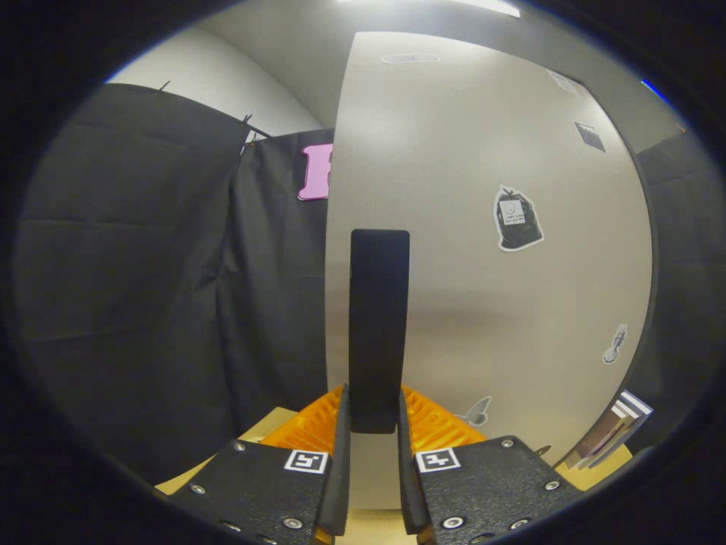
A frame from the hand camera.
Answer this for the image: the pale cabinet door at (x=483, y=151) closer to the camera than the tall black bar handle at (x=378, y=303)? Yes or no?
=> No
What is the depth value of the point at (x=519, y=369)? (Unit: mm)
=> Looks like 162 mm.
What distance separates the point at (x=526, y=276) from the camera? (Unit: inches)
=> About 6.3 in.
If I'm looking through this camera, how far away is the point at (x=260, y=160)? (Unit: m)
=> It's roughly 1.073 m from the lens.
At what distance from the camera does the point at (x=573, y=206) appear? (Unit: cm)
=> It's about 15.3 cm away.
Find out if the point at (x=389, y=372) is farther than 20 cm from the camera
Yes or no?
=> No
